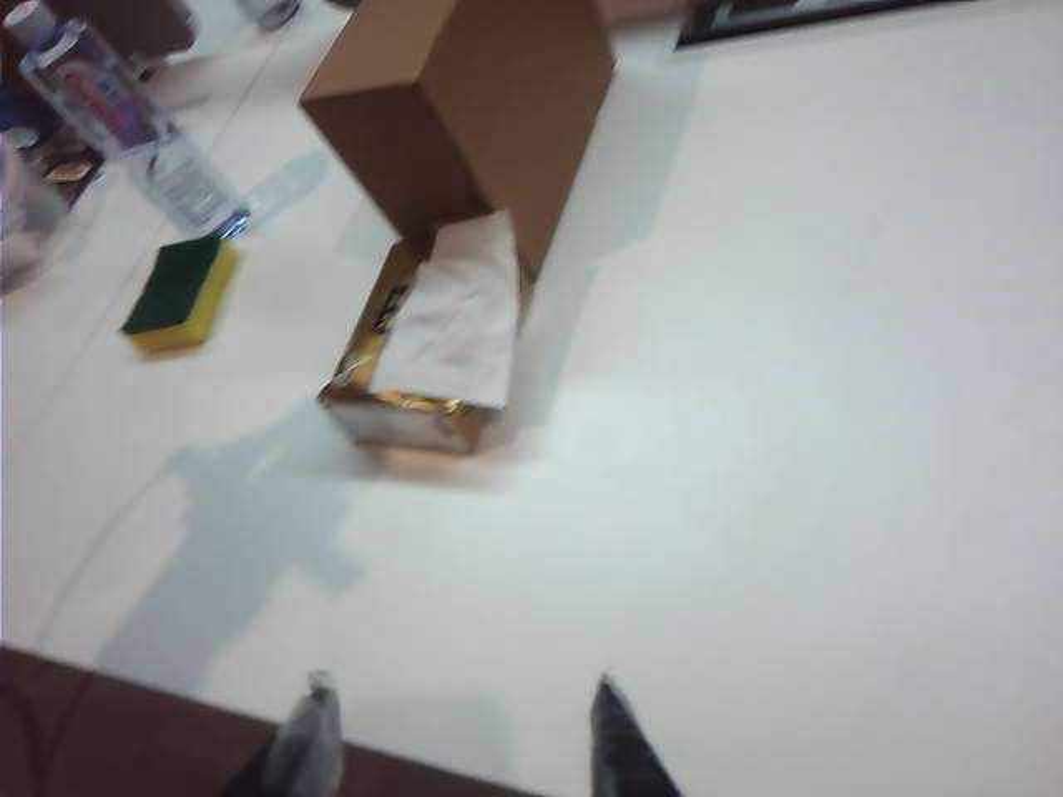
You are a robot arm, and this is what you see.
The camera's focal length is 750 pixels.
Prompt: Using depth, how far is the sponge at pixel (171,316) from the brown cardboard box at pixel (459,107)?
A. 34.8 centimeters
B. 61.5 centimeters
Response: A. 34.8 centimeters

Prompt: Distance of the sponge from the lens?
A. 257.4 centimeters
B. 512.7 centimeters
C. 64.9 centimeters
D. 129.3 centimeters
Response: C. 64.9 centimeters

Prompt: wondering how long the sponge is
A. 7.4 centimeters
B. 11.7 centimeters
Response: B. 11.7 centimeters

